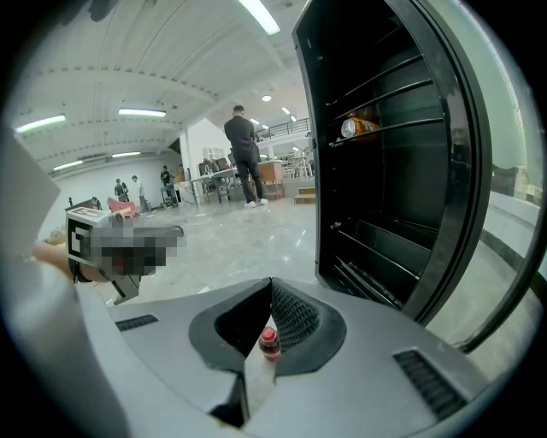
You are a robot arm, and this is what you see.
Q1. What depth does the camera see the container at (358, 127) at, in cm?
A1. 26.0

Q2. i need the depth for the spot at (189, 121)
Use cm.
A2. 328.6

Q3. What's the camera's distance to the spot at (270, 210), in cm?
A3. 189.3

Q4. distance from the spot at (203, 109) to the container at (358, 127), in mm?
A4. 4521

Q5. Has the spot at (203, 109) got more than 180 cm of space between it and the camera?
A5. yes

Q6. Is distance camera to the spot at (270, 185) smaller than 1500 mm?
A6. no

